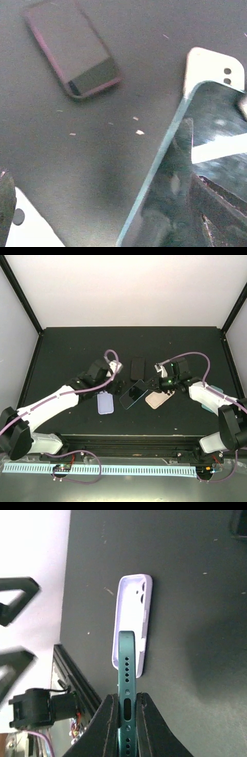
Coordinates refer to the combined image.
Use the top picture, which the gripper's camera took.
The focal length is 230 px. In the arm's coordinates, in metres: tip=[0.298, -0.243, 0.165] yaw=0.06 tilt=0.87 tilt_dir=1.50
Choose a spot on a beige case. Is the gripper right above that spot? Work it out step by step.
Beige case: pixel (211, 67)
Where the gripper would land: (78, 200)
Gap right in the picture ≈ 0.177 m
Gap up in the picture ≈ 0.174 m
Picture right, in the arm's axes = (cos(yaw), sin(yaw)) = (cos(0.06), sin(0.06)) = (0.998, 0.060)
Picture up, in the arm's axes = (-sin(yaw), cos(yaw)) = (-0.060, 0.998)
Move = gap right * picture right + gap up * picture up = 0.177 * (0.998, 0.060) + 0.174 * (-0.060, 0.998) = (0.166, 0.184) m
Target = tip + move = (0.298, -0.243) + (0.166, 0.184) = (0.464, -0.059) m
Length of the move = sqrt(0.166^2 + 0.184^2) = 0.248 m
Lined up (within 0.02 m)? 0.248 >= 0.02, so no
